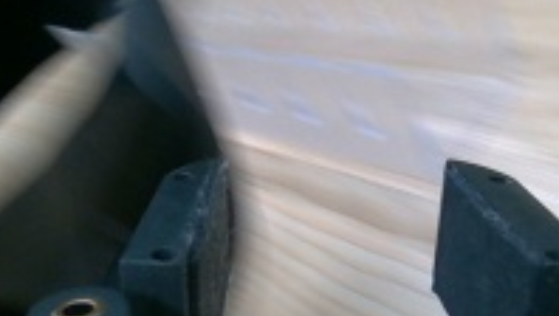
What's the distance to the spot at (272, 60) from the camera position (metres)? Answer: Its depth is about 0.399 metres.
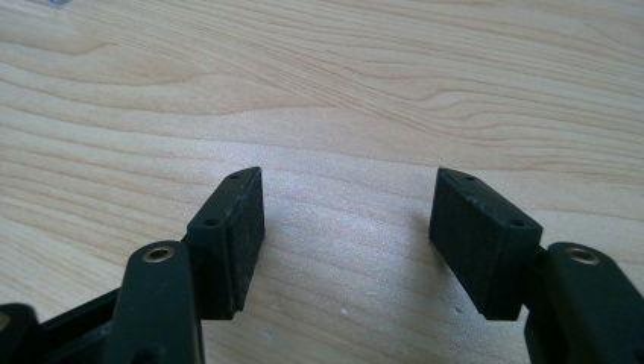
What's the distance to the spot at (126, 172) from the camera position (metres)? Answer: Its depth is about 0.122 metres.
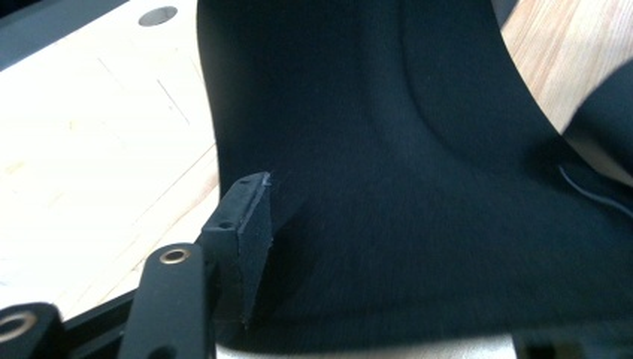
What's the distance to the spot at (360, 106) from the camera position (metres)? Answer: Its depth is about 0.196 metres.
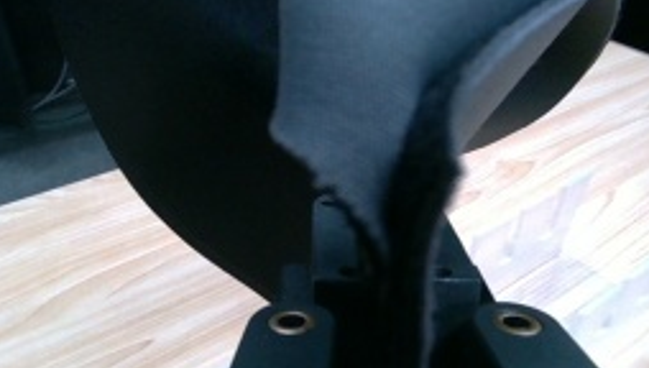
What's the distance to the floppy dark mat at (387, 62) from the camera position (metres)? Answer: Its depth is about 0.070 metres.
